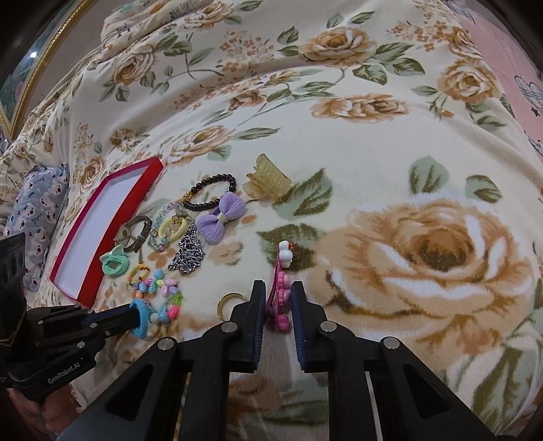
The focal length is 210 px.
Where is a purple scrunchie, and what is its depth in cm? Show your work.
Position in the image: (210, 225)
Edge pixels: (202, 235), (242, 199)
Span in pixels = √((242 − 202)² + (235 − 199)²) = 54 px
True span ≈ 4.9 cm
Depth = focal length × true span ÷ span in pixels = 210 × 4.9 ÷ 54 = 19.1 cm
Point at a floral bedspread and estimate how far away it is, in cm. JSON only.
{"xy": [411, 215], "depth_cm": 13.7}
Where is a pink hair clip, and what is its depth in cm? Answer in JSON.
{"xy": [280, 296], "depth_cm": 12.1}
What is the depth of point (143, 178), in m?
0.296
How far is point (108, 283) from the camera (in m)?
0.195
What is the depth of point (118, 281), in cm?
19.0
